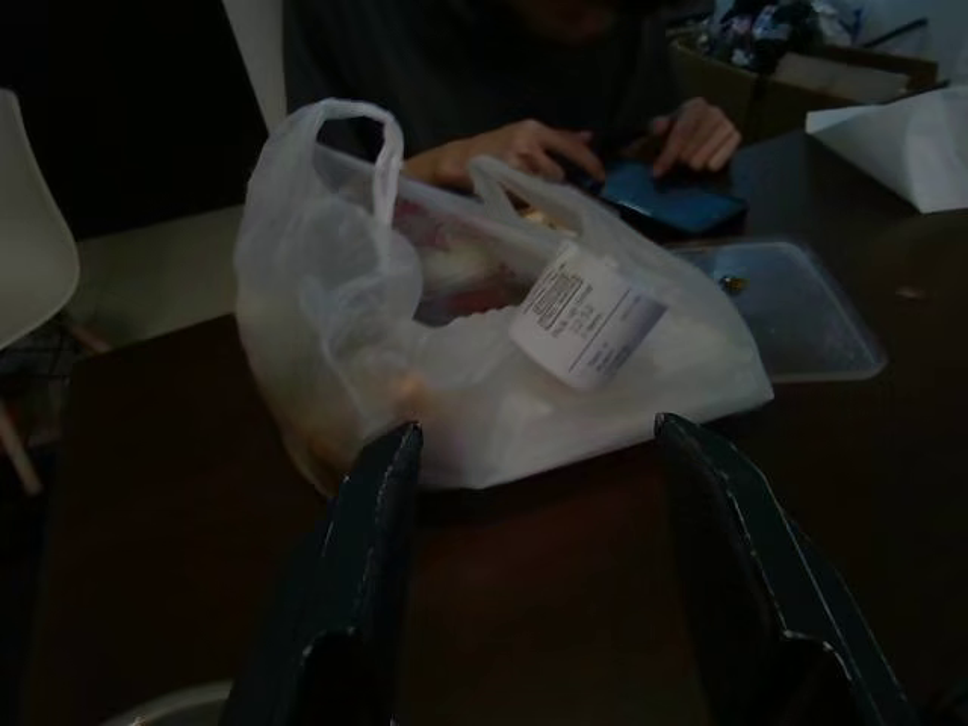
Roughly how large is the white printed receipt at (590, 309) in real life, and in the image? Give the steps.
Physical span: about 5.3 cm
Edges: (546, 370), (618, 272)
Apparent span = sqrt((618 - 546)^2 + (370 - 272)^2) = 122 px
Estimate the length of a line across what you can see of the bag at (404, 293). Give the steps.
Physical span: about 21.0 cm
Edges: (242, 342), (628, 228)
Apparent span = sqrt((628 - 242)^2 + (342 - 228)^2) = 402 px
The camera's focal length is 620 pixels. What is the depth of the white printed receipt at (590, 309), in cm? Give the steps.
Distance from the camera = focal length * physical span / apparent span = 620 * 5.3 / 122 = 26.9 cm
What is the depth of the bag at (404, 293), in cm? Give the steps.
Distance from the camera = focal length * physical span / apparent span = 620 * 21.0 / 402 = 32.4 cm
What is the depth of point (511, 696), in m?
0.242
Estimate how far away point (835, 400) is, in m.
0.346
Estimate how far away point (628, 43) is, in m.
0.686
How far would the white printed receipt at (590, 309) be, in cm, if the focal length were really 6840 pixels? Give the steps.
Distance from the camera = focal length * physical span / apparent span = 6840 * 5.3 / 122 = 297.1 cm
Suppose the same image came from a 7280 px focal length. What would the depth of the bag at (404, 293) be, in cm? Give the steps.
Distance from the camera = focal length * physical span / apparent span = 7280 * 21.0 / 402 = 380.3 cm
